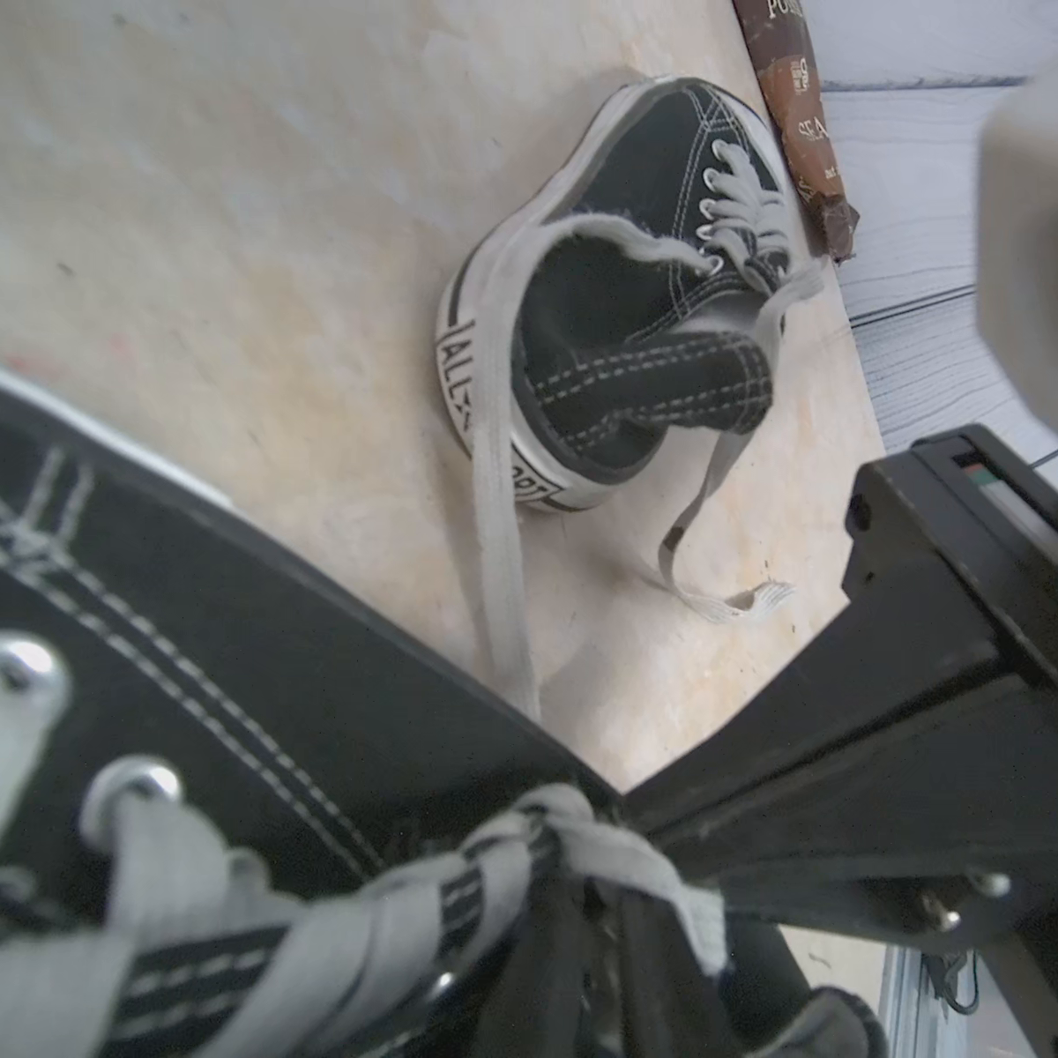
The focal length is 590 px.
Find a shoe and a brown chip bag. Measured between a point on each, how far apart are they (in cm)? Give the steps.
Shoe: at (629, 288), depth ≈ 15.1 cm
Brown chip bag: at (800, 134), depth ≈ 45.2 cm
Difference in the image plane ≈ 28.4 cm
Depth difference = 45.2 − 15.1 = 30.1 cm
Straight-line distance = √(difference in the image plane² + depth difference²) = √(28.4² + 30.1²) = 41.4 cm
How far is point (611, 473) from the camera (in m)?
0.13
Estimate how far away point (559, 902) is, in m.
0.08
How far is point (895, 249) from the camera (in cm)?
56.9
